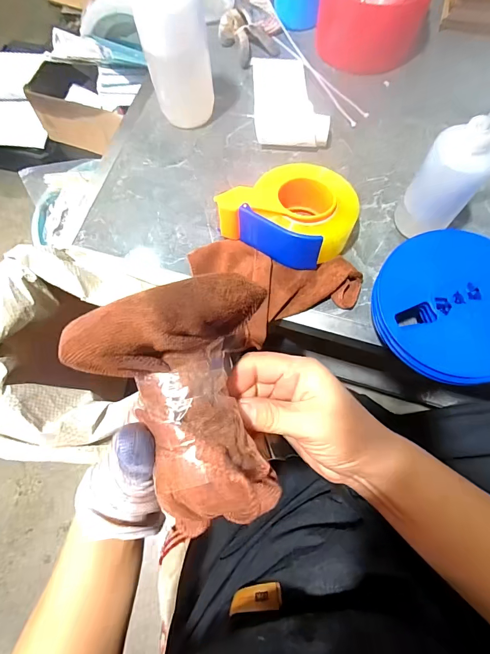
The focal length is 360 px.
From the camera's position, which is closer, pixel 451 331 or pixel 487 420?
pixel 451 331

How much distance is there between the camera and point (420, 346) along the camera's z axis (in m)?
0.396

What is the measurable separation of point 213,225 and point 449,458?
459 millimetres

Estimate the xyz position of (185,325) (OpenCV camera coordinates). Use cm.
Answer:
(-2.9, -0.1, 17.7)

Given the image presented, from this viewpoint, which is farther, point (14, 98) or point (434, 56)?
point (14, 98)

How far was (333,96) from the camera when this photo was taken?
596 mm

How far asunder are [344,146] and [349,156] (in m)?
0.021

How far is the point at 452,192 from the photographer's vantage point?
424 millimetres

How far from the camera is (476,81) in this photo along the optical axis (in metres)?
0.600

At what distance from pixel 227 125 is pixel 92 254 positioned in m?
0.305

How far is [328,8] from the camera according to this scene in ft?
1.953

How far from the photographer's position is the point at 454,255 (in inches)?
16.45

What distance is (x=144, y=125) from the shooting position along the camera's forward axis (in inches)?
23.75

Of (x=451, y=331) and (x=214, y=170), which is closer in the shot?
(x=451, y=331)

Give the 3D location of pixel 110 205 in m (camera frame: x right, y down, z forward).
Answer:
(-0.204, -0.185, 0.548)

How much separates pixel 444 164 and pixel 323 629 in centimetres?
46.1

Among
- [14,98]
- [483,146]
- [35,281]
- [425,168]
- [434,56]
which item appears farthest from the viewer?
[14,98]

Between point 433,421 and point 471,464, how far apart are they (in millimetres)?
66

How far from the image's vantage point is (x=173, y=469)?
189 mm

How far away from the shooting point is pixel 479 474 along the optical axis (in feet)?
1.503

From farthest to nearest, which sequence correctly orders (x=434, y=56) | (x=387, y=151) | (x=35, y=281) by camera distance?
(x=434, y=56), (x=387, y=151), (x=35, y=281)

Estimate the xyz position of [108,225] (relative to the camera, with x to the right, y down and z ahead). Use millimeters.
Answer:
(-204, -151, 537)

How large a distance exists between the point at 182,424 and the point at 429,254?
360 mm
